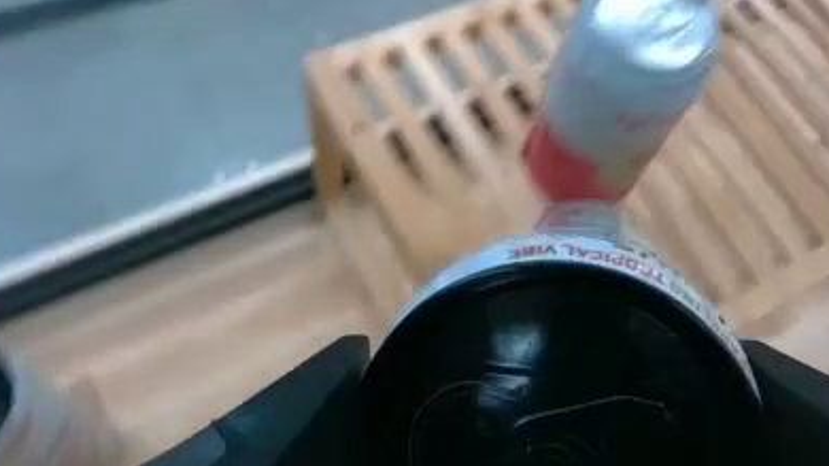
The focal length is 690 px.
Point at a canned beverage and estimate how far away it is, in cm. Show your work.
Pixel: (634, 60)
Edges: (558, 57), (681, 115)
Size in the image = sqrt((681 - 558)^2 + (115 - 57)^2) = 136 px
Real size: about 5.8 cm
Distance = focal length * real size / size in the image = 690 * 5.8 / 136 = 29.4 cm
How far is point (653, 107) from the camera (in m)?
0.287
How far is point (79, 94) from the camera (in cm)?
147.2
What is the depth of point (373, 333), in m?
0.504
